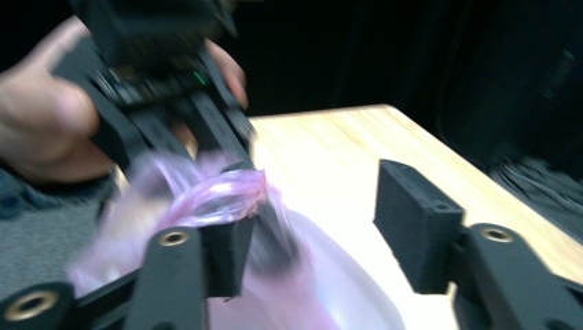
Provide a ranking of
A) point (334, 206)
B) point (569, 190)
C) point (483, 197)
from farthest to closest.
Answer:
point (569, 190)
point (483, 197)
point (334, 206)

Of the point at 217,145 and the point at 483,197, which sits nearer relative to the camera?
the point at 217,145

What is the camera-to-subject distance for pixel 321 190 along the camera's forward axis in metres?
0.44

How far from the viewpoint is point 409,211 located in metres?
0.08

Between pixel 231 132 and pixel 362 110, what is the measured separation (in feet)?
1.80

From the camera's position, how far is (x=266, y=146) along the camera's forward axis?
19.81 inches

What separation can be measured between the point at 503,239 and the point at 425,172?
482 mm

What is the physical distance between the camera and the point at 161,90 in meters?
0.14

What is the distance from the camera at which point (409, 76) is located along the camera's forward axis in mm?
1467

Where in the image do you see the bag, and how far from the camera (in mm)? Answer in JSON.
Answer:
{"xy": [213, 197], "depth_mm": 79}

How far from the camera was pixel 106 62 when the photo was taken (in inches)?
5.09

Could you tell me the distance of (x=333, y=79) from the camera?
4.413 feet

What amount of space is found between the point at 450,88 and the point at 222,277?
1.66m

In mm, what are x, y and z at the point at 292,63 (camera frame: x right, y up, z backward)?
(8, 412, -1202)

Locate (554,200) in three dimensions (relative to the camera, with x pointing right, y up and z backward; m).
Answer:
(1.416, -0.182, -1.584)

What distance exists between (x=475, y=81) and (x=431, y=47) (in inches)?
10.31

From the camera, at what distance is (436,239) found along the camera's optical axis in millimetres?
74

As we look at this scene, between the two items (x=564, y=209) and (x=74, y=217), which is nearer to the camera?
(x=74, y=217)
